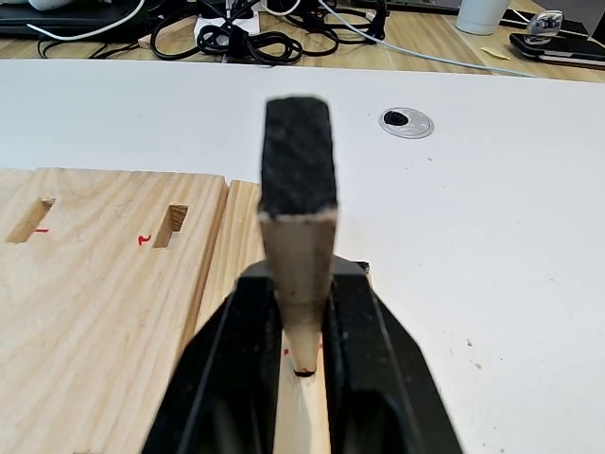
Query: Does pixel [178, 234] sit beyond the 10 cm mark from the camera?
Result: yes
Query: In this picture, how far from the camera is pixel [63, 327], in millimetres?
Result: The camera is 144 mm from pixel [63, 327].
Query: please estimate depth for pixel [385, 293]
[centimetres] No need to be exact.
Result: Maybe 19 cm.
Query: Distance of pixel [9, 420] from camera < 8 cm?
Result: no
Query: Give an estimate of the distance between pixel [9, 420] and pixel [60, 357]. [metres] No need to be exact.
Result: About 0.03 m, straight-line.
